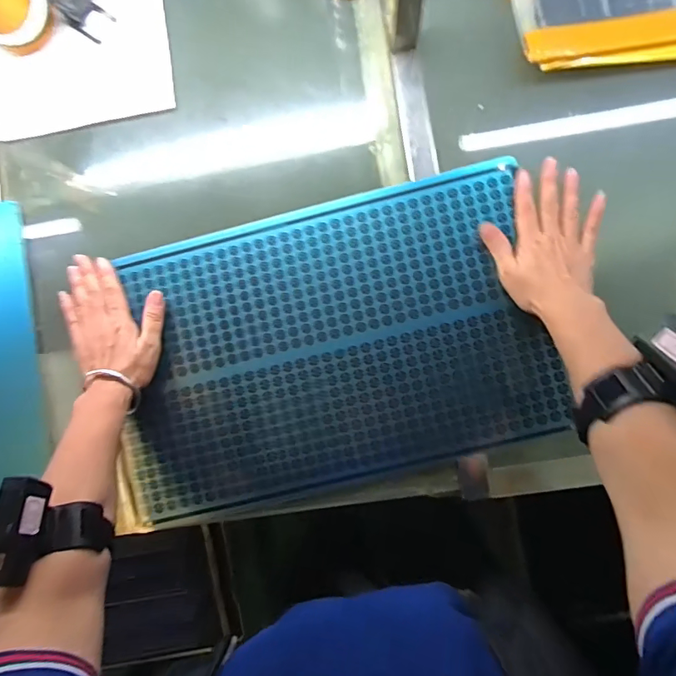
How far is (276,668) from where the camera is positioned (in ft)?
0.88

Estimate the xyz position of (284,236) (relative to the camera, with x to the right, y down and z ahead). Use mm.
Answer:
(-60, -114, 524)

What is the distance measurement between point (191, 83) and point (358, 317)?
33.6 centimetres

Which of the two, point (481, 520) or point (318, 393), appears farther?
point (481, 520)

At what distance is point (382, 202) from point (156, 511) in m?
0.43

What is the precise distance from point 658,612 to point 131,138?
62.0 centimetres

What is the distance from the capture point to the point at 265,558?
4.234ft

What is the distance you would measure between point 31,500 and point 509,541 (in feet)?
3.06

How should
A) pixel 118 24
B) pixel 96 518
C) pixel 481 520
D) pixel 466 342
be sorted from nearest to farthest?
pixel 96 518 → pixel 466 342 → pixel 118 24 → pixel 481 520

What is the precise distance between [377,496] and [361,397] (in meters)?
0.11

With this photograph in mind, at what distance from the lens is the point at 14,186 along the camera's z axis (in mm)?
575

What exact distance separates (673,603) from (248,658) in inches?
9.38

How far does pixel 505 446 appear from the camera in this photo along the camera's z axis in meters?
0.49

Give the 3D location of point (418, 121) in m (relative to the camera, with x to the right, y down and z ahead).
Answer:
(0.090, -0.243, 0.526)

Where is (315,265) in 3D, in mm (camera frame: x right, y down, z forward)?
(-25, -80, 520)

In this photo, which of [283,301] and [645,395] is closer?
[645,395]

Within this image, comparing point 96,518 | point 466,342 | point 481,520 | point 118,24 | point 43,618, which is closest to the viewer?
point 43,618

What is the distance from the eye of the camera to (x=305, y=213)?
0.53 meters

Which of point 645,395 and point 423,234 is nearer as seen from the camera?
point 645,395

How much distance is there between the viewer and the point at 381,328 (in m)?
0.51

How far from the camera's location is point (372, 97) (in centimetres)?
53.3

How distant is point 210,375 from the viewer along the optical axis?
0.53m

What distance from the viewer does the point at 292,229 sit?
0.52 metres
